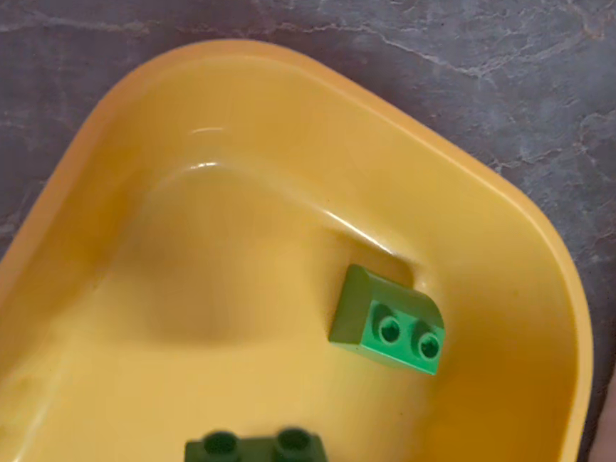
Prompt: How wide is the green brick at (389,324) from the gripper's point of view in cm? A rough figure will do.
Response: 4 cm

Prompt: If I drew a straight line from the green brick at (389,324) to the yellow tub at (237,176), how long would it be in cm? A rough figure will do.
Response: 8 cm

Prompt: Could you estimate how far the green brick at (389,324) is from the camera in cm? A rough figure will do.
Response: 17 cm

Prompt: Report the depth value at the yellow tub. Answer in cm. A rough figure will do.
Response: 19 cm

